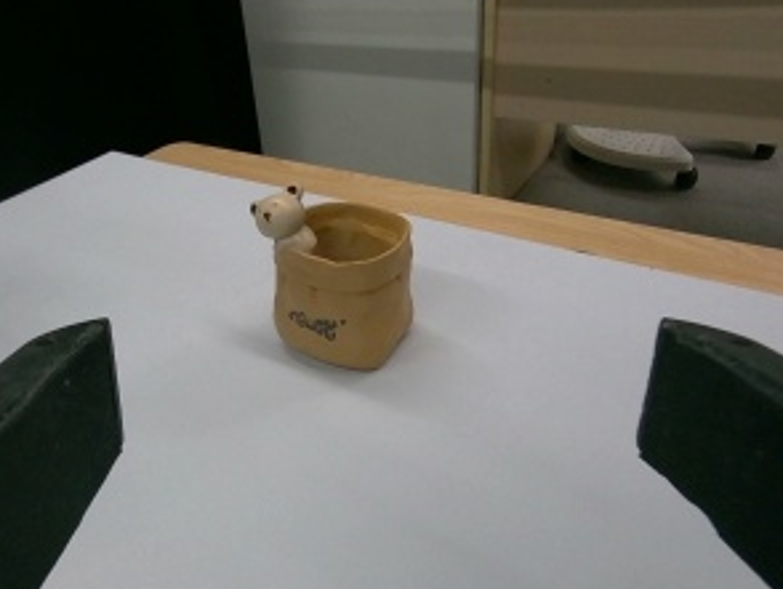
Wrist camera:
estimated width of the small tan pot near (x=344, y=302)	0.074 m.
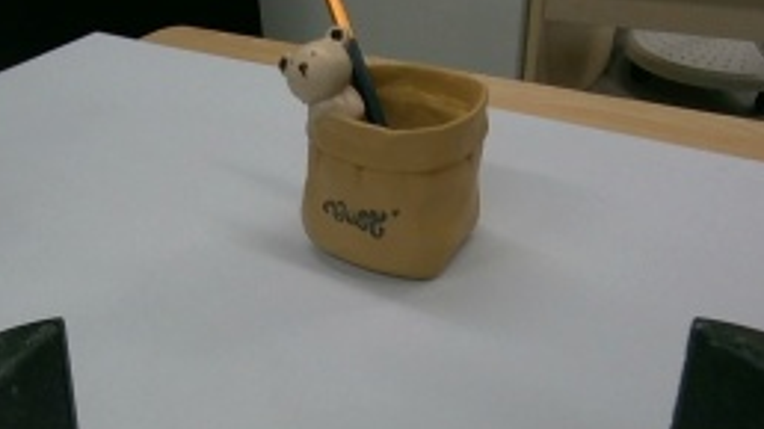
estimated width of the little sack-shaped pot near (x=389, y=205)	0.073 m.
